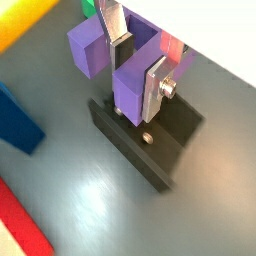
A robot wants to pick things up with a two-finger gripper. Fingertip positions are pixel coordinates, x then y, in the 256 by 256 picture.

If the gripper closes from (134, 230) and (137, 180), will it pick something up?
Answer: No

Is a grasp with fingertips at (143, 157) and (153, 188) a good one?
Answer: No

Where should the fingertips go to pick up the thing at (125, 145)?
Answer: [[120, 162], [134, 139]]

